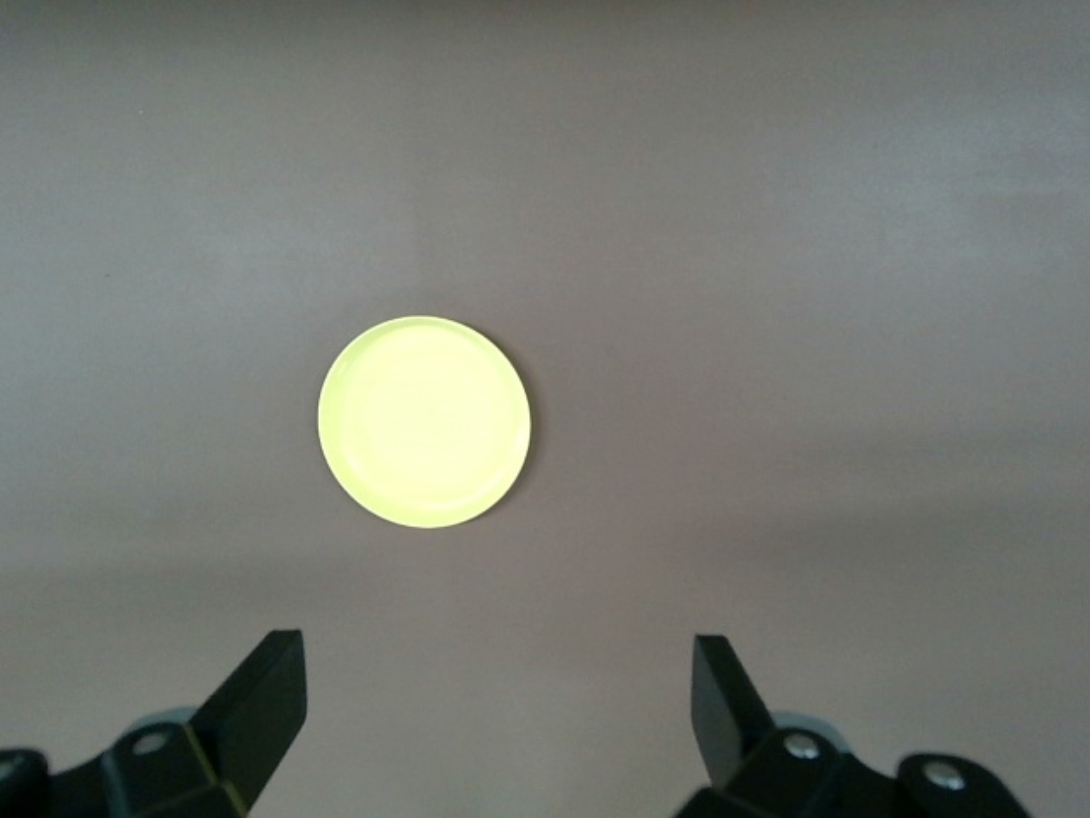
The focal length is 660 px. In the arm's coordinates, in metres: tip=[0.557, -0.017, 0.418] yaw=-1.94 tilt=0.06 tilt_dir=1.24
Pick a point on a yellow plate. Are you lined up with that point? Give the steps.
Yellow plate: at (421, 404)
Spot straight below the gripper: (559, 423)
Error right in the picture ≈ -0.119 m
Error up in the picture ≈ 0.019 m
Picture right, in the arm's axes = (cos(yaw), sin(yaw)) = (cos(-1.94), sin(-1.94)) = (-0.361, -0.933)
Picture up, in the arm's axes = (-sin(yaw), cos(yaw)) = (0.933, -0.361)
Move = error right × picture right + error up × picture up = -0.119 × (-0.361, -0.933) + 0.019 × (0.933, -0.361) = (0.061, 0.104) m
Goal = tip + move = (0.557, -0.017) + (0.061, 0.104) = (0.618, 0.087) m
Distance to move = √(0.061² + 0.104²) = 0.121 m
Lined up (within 0.02 m)? 0.121 ≥ 0.02, so no
